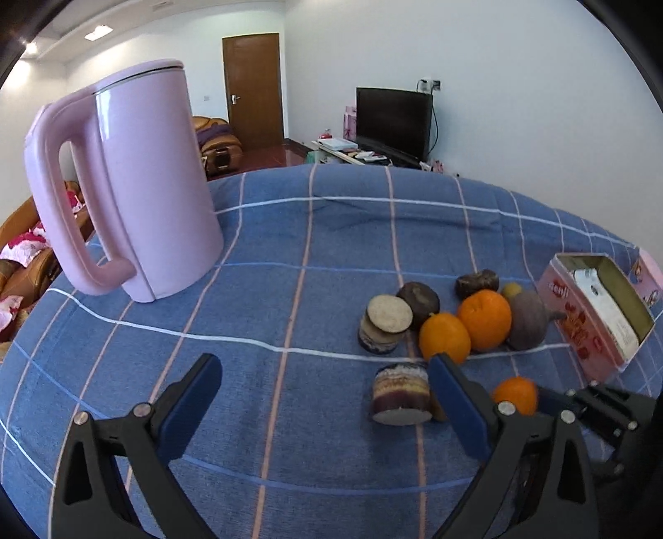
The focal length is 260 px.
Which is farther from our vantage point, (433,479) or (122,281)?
(122,281)

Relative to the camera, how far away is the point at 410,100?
117.1cm

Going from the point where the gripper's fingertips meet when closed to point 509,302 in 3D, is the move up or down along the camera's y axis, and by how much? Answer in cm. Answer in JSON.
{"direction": "up", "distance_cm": 2.0}

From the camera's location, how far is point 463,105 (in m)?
1.01

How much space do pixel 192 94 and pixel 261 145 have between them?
4.894 ft

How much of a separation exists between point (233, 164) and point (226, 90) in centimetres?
152.2

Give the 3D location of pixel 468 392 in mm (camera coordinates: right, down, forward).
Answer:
(51, 38, 73)

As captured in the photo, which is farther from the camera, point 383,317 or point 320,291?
point 320,291

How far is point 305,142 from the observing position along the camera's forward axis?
314.9 cm

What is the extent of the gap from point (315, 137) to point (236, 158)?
1.02 meters

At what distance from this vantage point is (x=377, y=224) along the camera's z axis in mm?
263

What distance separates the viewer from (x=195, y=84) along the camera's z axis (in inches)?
99.05

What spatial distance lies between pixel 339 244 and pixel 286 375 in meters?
0.15

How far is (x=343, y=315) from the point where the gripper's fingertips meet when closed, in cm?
6.8

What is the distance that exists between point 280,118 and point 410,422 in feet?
14.49

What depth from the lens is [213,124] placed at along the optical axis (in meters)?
2.75

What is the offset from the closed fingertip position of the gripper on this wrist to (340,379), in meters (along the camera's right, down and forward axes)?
(0.011, 0.028, 0.026)

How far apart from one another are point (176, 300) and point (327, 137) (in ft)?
7.53

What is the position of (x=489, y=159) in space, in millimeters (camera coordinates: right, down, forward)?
(879, -658, 1018)

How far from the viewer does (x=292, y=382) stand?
15.4cm

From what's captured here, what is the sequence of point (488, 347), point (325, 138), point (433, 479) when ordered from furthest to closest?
1. point (325, 138)
2. point (488, 347)
3. point (433, 479)

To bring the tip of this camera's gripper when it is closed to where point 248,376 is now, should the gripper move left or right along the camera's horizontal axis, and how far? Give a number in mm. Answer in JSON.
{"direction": "left", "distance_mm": 50}

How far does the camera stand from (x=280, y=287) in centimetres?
21.9

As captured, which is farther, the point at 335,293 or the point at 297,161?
the point at 297,161

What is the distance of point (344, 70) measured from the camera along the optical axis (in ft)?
5.86

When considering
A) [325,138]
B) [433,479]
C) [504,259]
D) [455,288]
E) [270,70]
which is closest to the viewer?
[433,479]

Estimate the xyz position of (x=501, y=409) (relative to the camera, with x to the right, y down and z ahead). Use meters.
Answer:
(0.058, 0.041, 0.060)
